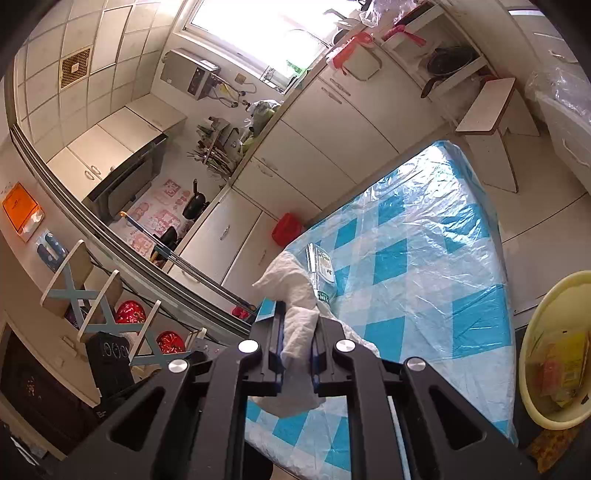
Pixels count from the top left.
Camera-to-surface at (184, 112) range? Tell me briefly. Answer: The camera is 1.83 meters from the surface at (184, 112).
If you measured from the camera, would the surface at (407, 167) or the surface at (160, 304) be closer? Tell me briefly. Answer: Closer: the surface at (407, 167)
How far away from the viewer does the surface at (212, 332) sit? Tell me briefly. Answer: It's 0.81 meters away.
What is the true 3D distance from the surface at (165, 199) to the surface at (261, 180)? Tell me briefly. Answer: About 1.03 meters, straight-line.
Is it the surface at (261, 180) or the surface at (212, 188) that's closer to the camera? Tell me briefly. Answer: Pretty sure it's the surface at (261, 180).
